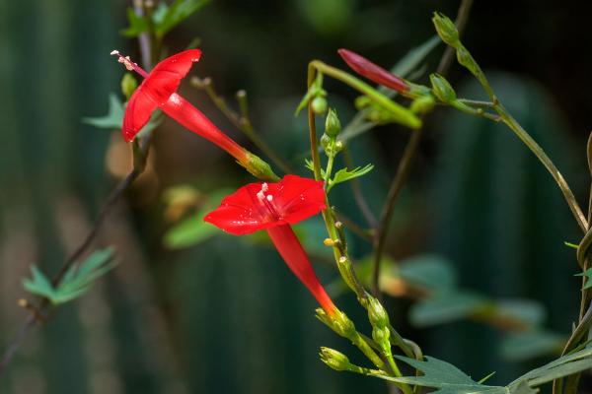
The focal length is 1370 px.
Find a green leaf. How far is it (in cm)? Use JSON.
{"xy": [71, 278], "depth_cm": 36.8}
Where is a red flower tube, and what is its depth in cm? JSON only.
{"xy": [179, 108], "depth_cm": 29.4}
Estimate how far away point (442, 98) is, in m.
0.281
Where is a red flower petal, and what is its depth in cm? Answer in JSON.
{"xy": [271, 207], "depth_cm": 28.0}
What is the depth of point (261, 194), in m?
0.280
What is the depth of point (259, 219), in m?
0.280
